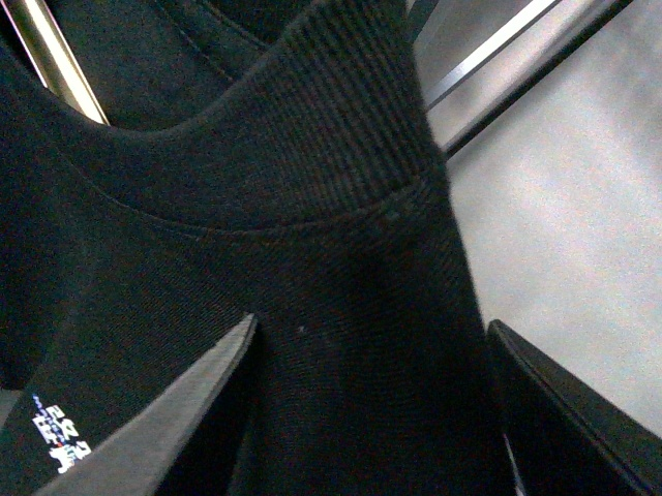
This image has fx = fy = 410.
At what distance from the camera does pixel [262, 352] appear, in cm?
Approximately 9.3 centimeters.

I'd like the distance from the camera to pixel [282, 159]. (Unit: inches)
Approximately 2.8 inches.

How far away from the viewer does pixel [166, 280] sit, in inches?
Approximately 4.4 inches.

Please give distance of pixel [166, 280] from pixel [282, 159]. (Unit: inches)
Approximately 2.4 inches.

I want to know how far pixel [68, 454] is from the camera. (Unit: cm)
Approximately 16.2 centimeters.

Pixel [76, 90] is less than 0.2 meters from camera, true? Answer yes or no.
Yes.

